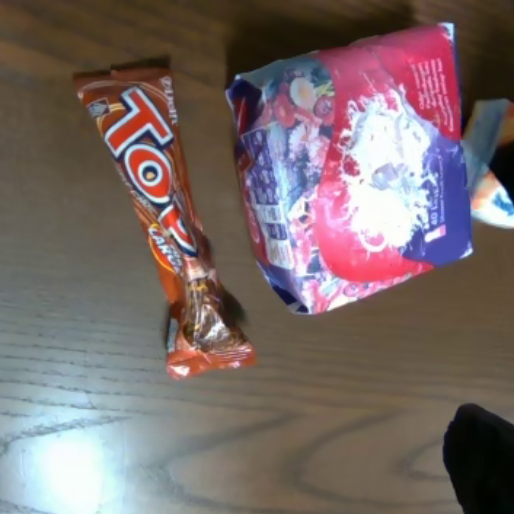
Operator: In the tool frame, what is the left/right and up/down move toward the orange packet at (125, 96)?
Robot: 4.6 centimeters left; 4.3 centimeters up
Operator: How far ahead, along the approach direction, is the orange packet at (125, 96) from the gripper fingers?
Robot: 17.6 centimeters
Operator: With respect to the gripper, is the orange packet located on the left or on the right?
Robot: left
